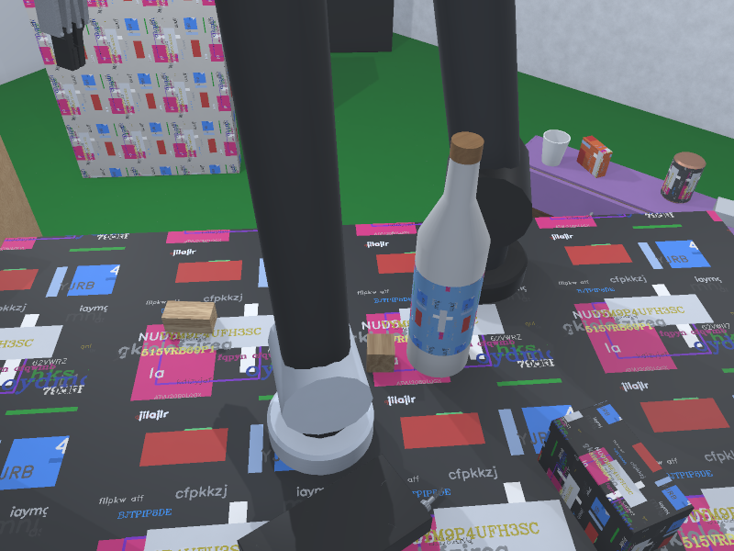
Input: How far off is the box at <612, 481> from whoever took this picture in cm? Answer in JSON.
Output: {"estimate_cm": 58.6}
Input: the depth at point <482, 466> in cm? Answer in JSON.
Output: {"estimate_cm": 67.7}
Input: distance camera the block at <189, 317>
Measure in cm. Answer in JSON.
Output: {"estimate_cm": 79.3}
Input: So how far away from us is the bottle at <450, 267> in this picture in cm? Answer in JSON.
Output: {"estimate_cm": 64.5}
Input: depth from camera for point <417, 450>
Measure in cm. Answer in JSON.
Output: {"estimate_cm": 69.1}
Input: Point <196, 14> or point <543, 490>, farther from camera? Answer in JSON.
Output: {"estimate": "point <196, 14>"}
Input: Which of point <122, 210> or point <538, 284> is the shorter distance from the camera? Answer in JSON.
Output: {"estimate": "point <538, 284>"}
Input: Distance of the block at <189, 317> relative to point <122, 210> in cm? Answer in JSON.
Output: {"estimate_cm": 190.9}
